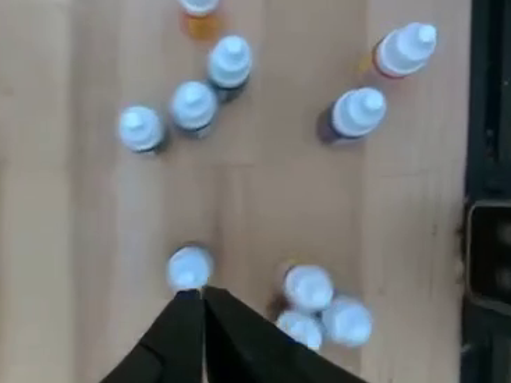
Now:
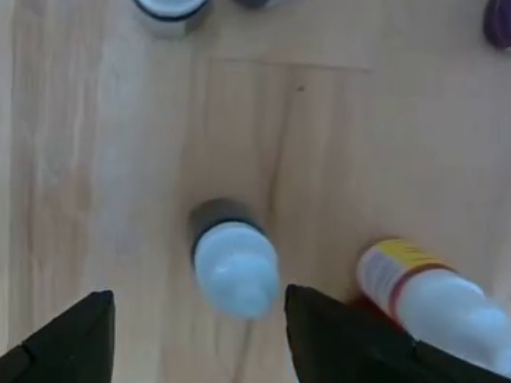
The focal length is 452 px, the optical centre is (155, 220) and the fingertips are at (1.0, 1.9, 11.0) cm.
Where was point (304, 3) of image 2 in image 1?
[218, 133]
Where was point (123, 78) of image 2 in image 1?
[127, 181]
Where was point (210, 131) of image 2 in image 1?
[178, 204]
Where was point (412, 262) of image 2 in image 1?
[293, 262]
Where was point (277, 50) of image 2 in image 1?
[208, 158]
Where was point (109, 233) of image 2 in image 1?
[128, 265]
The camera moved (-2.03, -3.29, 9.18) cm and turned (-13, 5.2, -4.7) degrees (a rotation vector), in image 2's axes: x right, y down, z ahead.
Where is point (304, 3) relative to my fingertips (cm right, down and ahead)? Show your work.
In image 1: (218, 133)
Lens distortion: small
Corrected for the turn = (218, 133) rotated by (13, -5.2, 4.7) degrees = (191, 26)
Parallax in x = 191 - 304 = -113 px
Pixels from centre = 191 - 155 = 36 px
Depth = (focal length · move right - pixels from centre · move ahead) / parallax = (452 · (-2.03) - 36 · 9.18) / (-113) = (-917.56 - 330.48) / (-113) = -1248.04 / (-113) = 11.0 cm
Right of the camera = (x - centre x) · depth / focal length = (304 - 155) · 11.0 / 452 = 3.6 cm
Down from the camera = (y - centre y) · depth / focal length = (3 - 220) · 11.0 / 452 = -5.3 cm
Offset = (right, down, depth) - fingertips = (3.6, -5.3, 11.0) - (1.0, 1.9, 11.0) = (2.6, -7.2, 0.0) cm
Would the fingertips close on that exact spot? no
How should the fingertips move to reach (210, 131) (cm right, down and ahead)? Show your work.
In image 1: (178, 204)
Lens distortion: small
Corrected for the turn = (178, 204) rotated by (13, -5.2, 4.7) degrees = (142, 99)
Parallax in x = 142 - 210 = -68 px
Pixels from centre = 142 - 155 = -13 px
Depth = (focal length · move right - pixels from centre · move ahead) / parallax = (452 · (-2.03) - (-13) · 9.18) / (-68) = (-917.56 - (-119.34)) / (-68) = -798.22 / (-68) = 11.7 cm
Right of the camera = (x - centre x) · depth / focal length = (210 - 155) · 11.7 / 452 = 1.4 cm
Down from the camera = (y - centre y) · depth / focal length = (131 - 220) · 11.7 / 452 = -2.3 cm
Offset = (right, down, depth) - fingertips = (1.4, -2.3, 11.7) - (1.0, 1.9, 11.0) = (0.4, -4.2, 0.7) cm
Would the fingertips close on that exact spot? no
